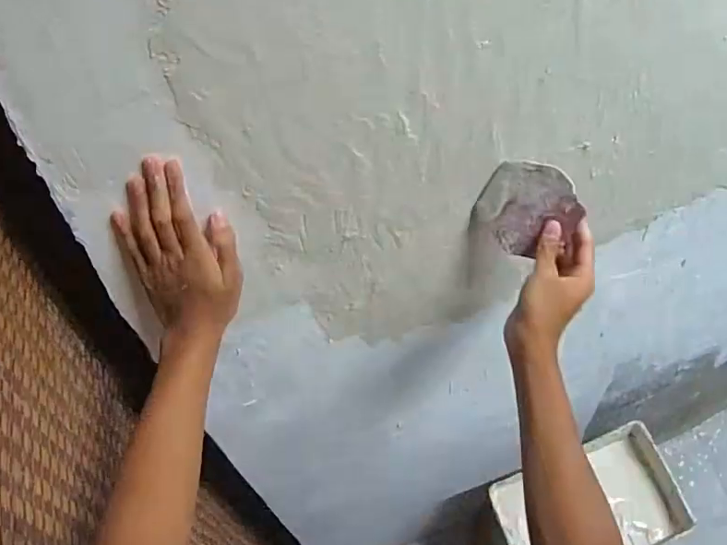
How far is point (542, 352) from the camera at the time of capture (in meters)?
0.493

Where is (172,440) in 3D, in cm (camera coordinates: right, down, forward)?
(-15.4, 14.0, 43.3)

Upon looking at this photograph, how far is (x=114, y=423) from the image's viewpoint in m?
0.692

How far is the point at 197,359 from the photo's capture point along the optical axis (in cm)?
48.1

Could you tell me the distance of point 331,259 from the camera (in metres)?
0.564

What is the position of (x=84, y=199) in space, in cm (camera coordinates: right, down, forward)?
(-23.7, -6.0, 43.8)

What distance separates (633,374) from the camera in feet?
3.388

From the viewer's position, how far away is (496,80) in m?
0.460

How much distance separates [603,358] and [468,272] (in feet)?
1.442

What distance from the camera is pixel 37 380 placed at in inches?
20.09

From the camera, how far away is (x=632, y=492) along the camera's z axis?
3.320 ft

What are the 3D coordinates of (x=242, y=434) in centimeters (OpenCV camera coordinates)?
(-17.3, 23.8, 79.1)

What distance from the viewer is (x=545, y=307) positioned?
0.500 m
